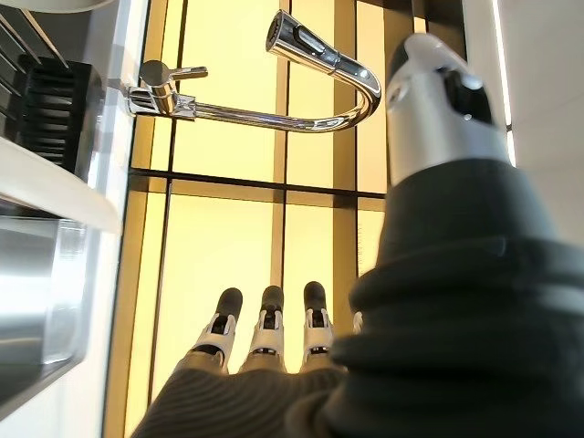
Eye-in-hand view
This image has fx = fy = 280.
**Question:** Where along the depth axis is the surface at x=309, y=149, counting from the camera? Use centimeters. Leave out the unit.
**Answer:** 63.2

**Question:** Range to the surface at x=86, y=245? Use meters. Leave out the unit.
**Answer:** 0.360

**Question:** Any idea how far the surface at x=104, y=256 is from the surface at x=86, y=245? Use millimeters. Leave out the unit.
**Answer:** 50

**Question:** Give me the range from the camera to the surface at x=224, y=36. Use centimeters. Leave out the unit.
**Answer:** 63.0

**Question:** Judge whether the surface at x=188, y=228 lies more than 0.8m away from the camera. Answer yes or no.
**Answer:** No.

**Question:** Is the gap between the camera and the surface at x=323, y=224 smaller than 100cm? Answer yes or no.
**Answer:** Yes.

